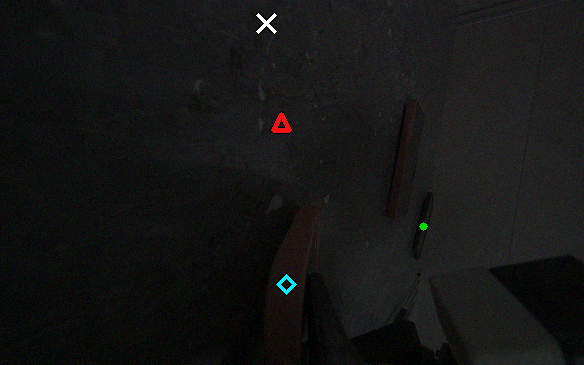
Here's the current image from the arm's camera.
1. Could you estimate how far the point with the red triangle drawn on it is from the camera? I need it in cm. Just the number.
10.3
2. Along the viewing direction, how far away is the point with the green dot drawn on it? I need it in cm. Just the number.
48.2
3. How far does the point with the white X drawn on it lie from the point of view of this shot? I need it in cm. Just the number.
8.9
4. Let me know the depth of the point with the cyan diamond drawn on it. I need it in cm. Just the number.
6.8
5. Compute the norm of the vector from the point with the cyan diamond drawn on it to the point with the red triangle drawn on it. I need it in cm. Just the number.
6.8
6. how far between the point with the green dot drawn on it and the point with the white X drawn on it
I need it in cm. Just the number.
53.8
